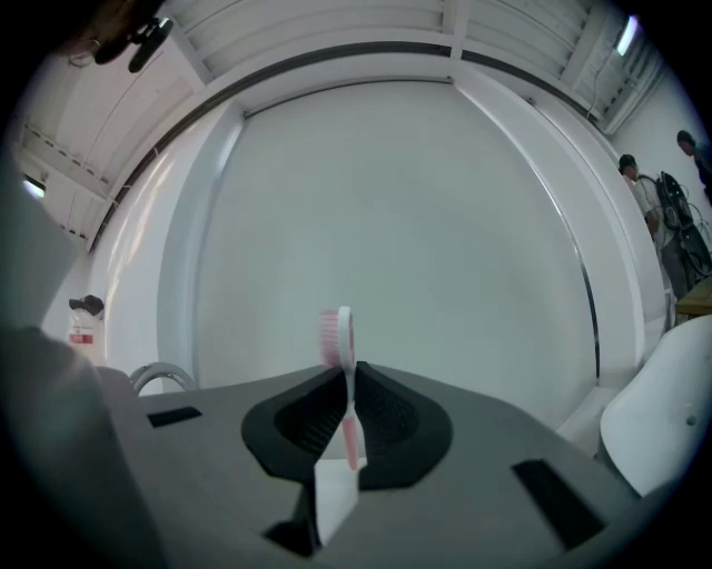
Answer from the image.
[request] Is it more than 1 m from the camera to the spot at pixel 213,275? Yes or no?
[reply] No
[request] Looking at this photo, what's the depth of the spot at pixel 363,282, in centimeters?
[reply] ~42 cm
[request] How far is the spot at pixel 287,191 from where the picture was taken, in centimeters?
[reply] ~51 cm
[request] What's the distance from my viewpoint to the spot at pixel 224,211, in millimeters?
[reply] ~526 mm
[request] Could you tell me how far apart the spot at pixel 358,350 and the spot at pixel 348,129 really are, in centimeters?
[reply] ~87 cm
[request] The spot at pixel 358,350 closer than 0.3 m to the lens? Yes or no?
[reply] No
